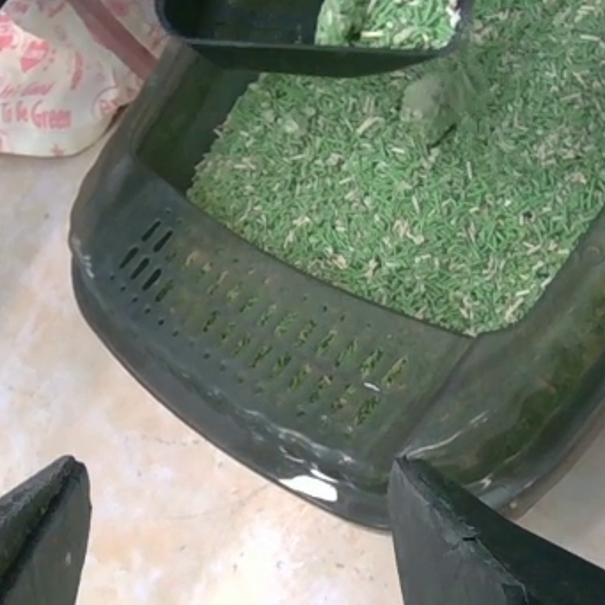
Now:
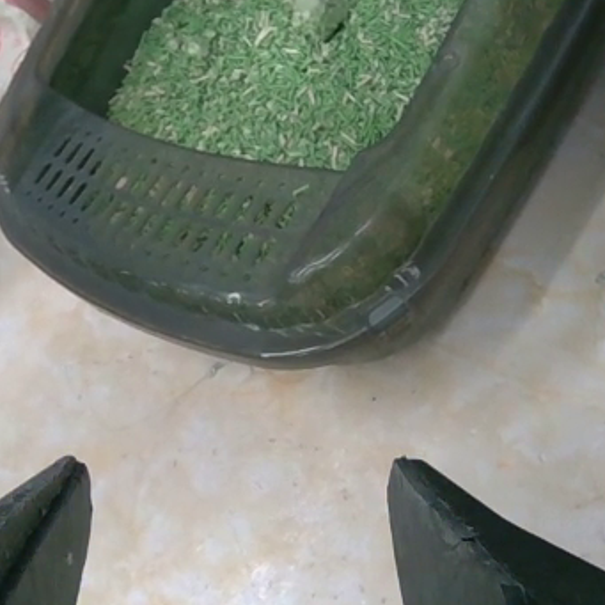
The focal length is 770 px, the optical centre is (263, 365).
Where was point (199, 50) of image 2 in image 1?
[297, 128]
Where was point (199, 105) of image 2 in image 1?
[292, 188]
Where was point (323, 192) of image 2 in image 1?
[434, 353]
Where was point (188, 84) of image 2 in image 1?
[282, 162]
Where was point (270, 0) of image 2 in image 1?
[376, 81]
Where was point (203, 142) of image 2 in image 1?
[293, 233]
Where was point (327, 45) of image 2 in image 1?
[436, 149]
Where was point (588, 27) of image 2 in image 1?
out of view
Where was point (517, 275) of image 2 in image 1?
out of view
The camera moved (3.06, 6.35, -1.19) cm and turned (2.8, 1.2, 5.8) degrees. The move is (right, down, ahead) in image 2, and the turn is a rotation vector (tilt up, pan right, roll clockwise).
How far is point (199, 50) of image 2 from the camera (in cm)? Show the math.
Match in image 1: (297, 128)
Lens distortion: small
With the camera's turn undone = (297, 128) rotated by (-2.8, -1.2, -5.8) degrees = (259, 167)
Disparity in y = 167 - 50 = 117 px
Pixels from centre = 167 - 365 = -198 px
Depth = (focal length * move down - pixels from centre * move ahead) / disparity = (770 * 6.35 - (-198) * (-1.19)) / 117 = (4889.5 - 235.62) / 117 = 4653.88 / 117 = 39.8 cm
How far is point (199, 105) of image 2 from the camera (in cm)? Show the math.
Match in image 1: (292, 188)
Lens distortion: small
With the camera's turn undone = (292, 188) rotated by (-2.8, -1.2, -5.8) degrees = (260, 226)
Disparity in y = 226 - 105 = 121 px
Pixels from centre = 226 - 365 = -139 px
Depth = (focal length * move down - pixels from centre * move ahead) / disparity = (770 * 6.35 - (-139) * (-1.19)) / 121 = (4889.5 - 165.41) / 121 = 4724.09 / 121 = 39.0 cm
